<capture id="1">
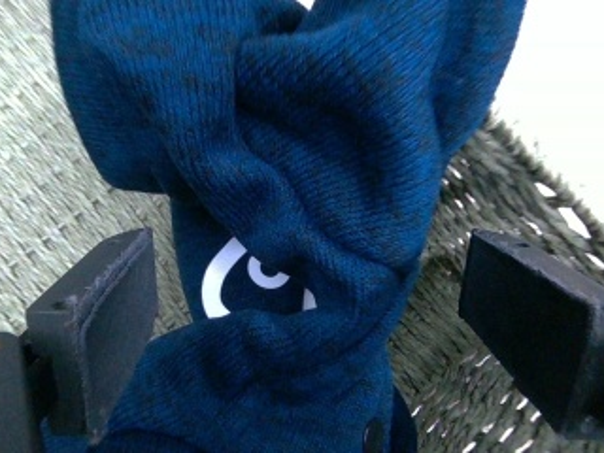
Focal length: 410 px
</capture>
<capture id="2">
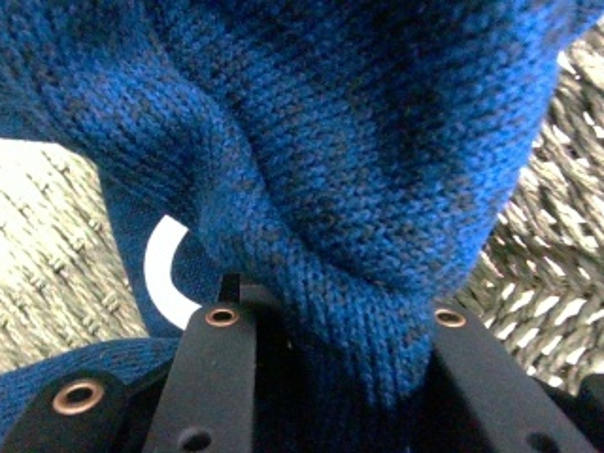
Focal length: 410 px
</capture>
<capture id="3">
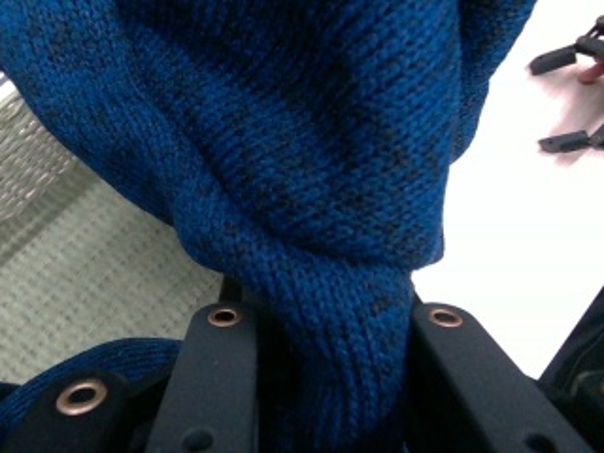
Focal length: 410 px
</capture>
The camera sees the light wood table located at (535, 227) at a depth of 42.7 centimetres.
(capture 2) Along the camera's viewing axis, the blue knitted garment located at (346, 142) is 6.4 centimetres out.
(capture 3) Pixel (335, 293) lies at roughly 6.8 centimetres from the camera.
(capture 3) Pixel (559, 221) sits 43.0 centimetres from the camera.
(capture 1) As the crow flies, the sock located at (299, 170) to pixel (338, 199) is 1.2 centimetres.
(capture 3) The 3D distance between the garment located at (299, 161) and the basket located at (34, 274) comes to 39.9 centimetres.
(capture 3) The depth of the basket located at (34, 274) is 37.1 centimetres.
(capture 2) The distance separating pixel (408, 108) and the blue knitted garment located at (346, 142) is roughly 1.0 centimetres.
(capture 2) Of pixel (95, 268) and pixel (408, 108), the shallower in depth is pixel (408, 108).
